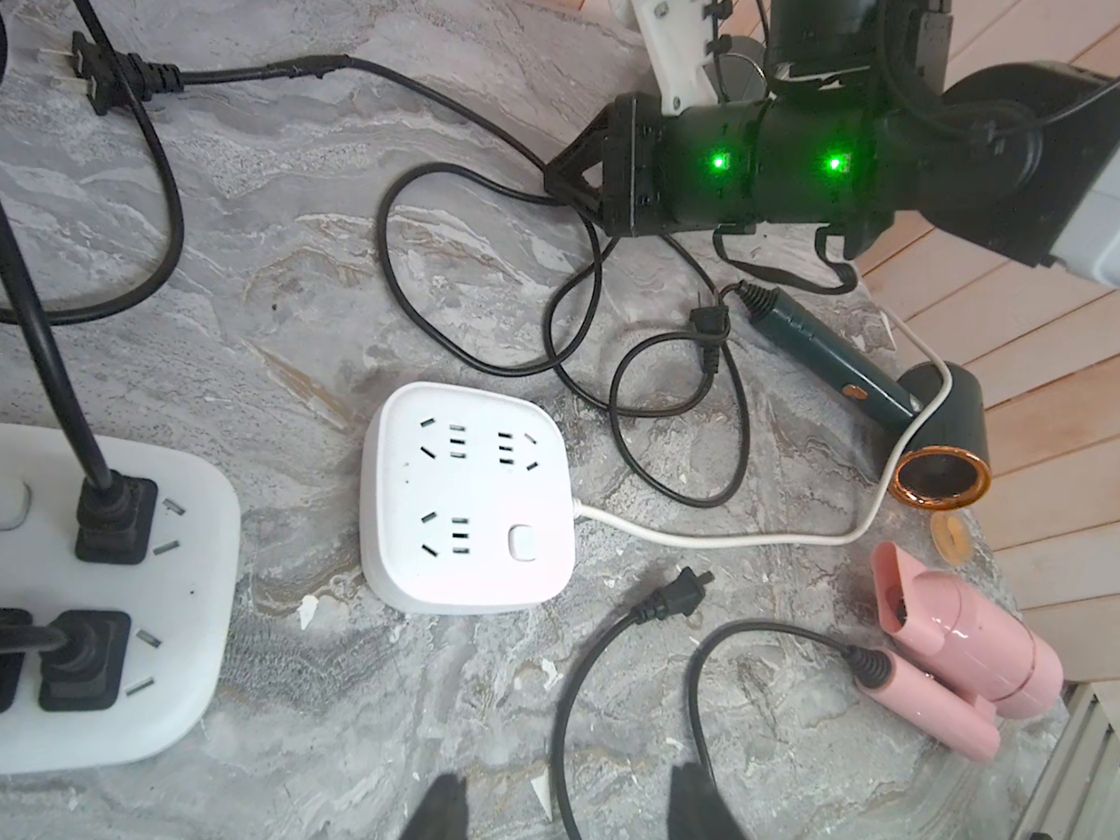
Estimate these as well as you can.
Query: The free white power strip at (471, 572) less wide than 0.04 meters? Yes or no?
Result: No
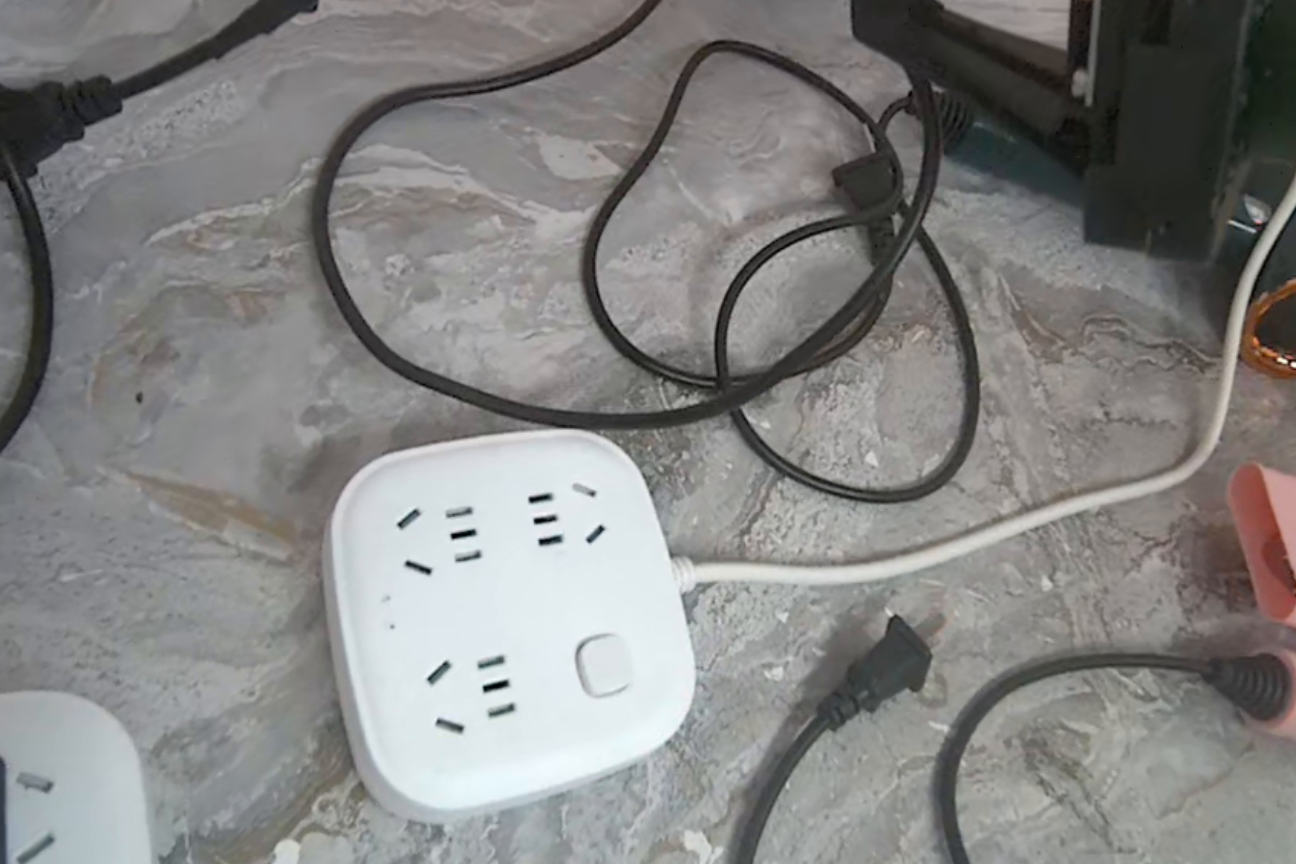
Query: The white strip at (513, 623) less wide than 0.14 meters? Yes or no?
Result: Yes
